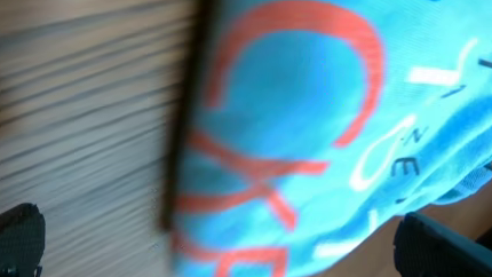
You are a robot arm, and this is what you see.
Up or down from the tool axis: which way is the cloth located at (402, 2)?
up
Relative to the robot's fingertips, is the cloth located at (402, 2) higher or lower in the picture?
higher
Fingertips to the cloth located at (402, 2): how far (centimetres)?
7.9 centimetres
